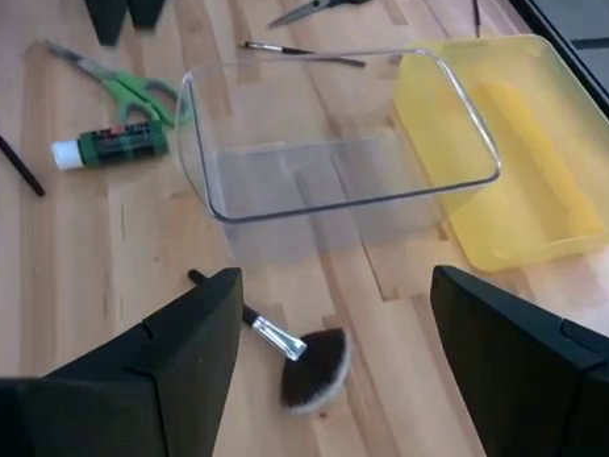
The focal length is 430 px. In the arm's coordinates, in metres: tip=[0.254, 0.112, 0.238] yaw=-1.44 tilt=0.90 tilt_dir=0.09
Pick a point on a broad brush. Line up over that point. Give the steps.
Broad brush: pixel (283, 345)
Spot straight below the gripper: (303, 409)
Offset right in the image ≈ -0.017 m
Offset up in the image ≈ 0.047 m
Image right, in the arm's axes = (cos(yaw), sin(yaw)) = (cos(-1.44), sin(-1.44)) = (0.130, -0.991)
Image up, in the arm's axes = (-sin(yaw), cos(yaw)) = (0.991, 0.130)
Move = offset right × image right + offset up × image up = -0.017 × (0.130, -0.991) + 0.047 × (0.991, 0.130) = (0.044, 0.023) m
Goal = tip + move = (0.254, 0.112) + (0.044, 0.023) = (0.298, 0.135) m
Length of the move = √(0.044² + 0.023²) = 0.050 m
Lined up before moving (within 0.02 m)? 0.050 ≥ 0.02, so no
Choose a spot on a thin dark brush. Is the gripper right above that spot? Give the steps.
Thin dark brush: pixel (7, 150)
Spot straight below the gripper: (303, 409)
Offset right in the image ≈ -0.285 m
Offset up in the image ≈ 0.217 m
Image right, in the arm's axes = (cos(yaw), sin(yaw)) = (cos(-1.44), sin(-1.44)) = (0.130, -0.991)
Image up, in the arm's axes = (-sin(yaw), cos(yaw)) = (0.991, 0.130)
Move = offset right × image right + offset up × image up = -0.285 × (0.130, -0.991) + 0.217 × (0.991, 0.130) = (0.178, 0.311) m
Goal = tip + move = (0.254, 0.112) + (0.178, 0.311) = (0.432, 0.423) m
Length of the move = √(0.178² + 0.311²) = 0.358 m
Lined up (within 0.02 m)? 0.358 ≥ 0.02, so no
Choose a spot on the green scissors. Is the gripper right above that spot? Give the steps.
Green scissors: pixel (126, 87)
Spot straight below the gripper: (303, 409)
Offset right in the image ≈ -0.195 m
Offset up in the image ≈ 0.312 m
Image right, in the arm's axes = (cos(yaw), sin(yaw)) = (cos(-1.44), sin(-1.44)) = (0.130, -0.991)
Image up, in the arm's axes = (-sin(yaw), cos(yaw)) = (0.991, 0.130)
Move = offset right × image right + offset up × image up = -0.195 × (0.130, -0.991) + 0.312 × (0.991, 0.130) = (0.284, 0.234) m
Goal = tip + move = (0.254, 0.112) + (0.284, 0.234) = (0.538, 0.346) m
Length of the move = √(0.284² + 0.234²) = 0.368 m
Lined up (within 0.02 m)? 0.368 ≥ 0.02, so no
